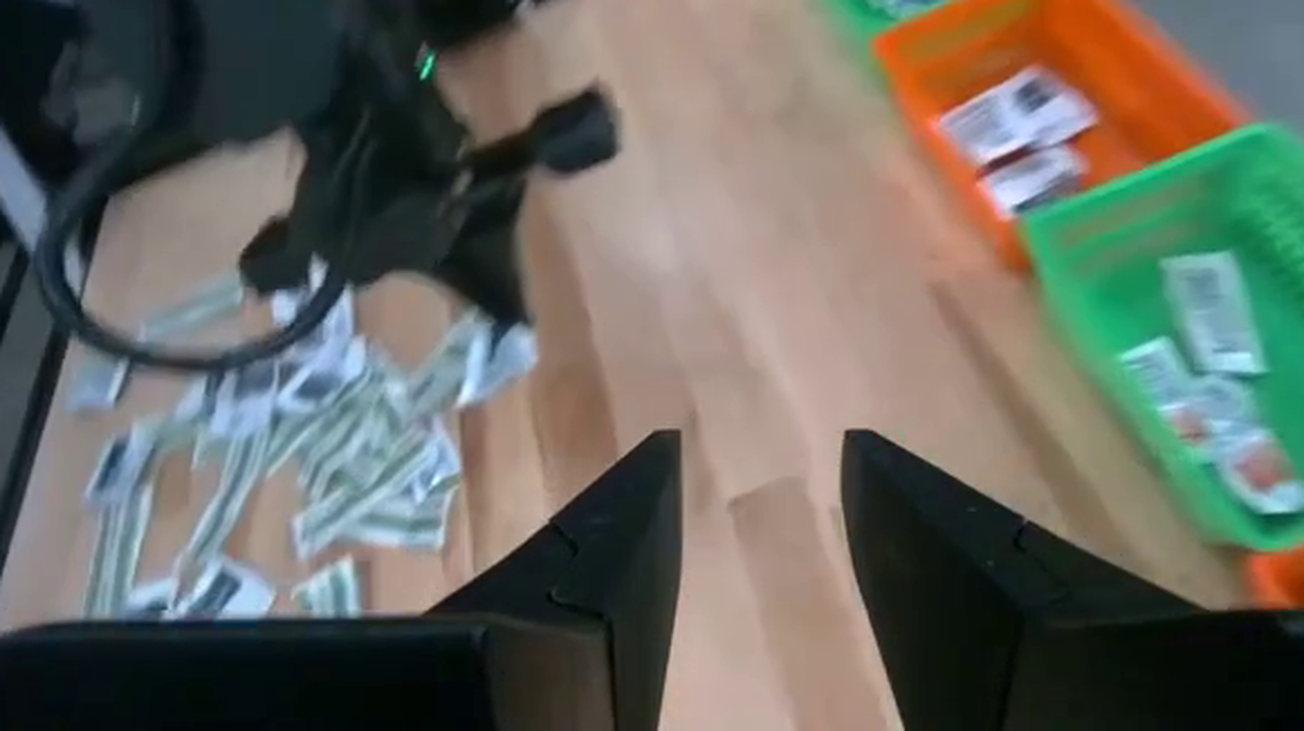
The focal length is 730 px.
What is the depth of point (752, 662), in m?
0.30
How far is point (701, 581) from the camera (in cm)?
32.8
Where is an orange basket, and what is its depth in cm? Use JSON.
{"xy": [1044, 19], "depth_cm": 40.4}
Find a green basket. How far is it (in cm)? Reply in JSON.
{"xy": [1251, 198], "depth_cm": 31.5}
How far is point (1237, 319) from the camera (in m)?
0.31
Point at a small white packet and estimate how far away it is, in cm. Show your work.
Pixel: (1206, 288)
Endpoints: (1181, 326), (1248, 306)
Span in the image = sqrt((1248 - 1181)^2 + (326 - 306)^2) = 70 px
Actual span ≈ 2.9 cm
Distance = focal length * actual span / span in the image = 730 * 2.9 / 70 = 30.2 cm
